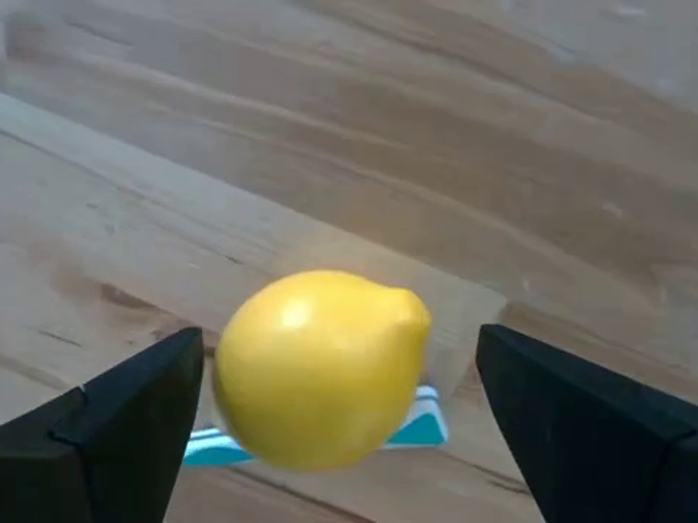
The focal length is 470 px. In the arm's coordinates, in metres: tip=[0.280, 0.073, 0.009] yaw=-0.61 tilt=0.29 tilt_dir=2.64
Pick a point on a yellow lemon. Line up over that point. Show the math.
Yellow lemon: pixel (319, 358)
Going straight down, the gripper lands at: (349, 340)
Error right in the picture ≈ -0.003 m
Error up in the picture ≈ 0.005 m, after correcting for the viewing angle (in raw pixels, the point is below the landing spot)
Picture right, in the arm's axes = (cos(yaw), sin(yaw)) = (cos(-0.61), sin(-0.61)) = (0.820, -0.573)
Picture up, in the arm's axes = (-sin(yaw), cos(yaw)) = (0.573, 0.820)
Move = error right * picture right + error up * picture up = -0.003 * (0.820, -0.573) + 0.005 * (0.573, 0.820) = (0.000, 0.006) m
New position = tip + move = (0.280, 0.073) + (0.000, 0.006) = (0.280, 0.079) m
Distance to move = sqrt(0.000^2 + 0.006^2) = 0.006 m
Already lined up (within 0.02 m)? 0.006 < 0.02, so yes
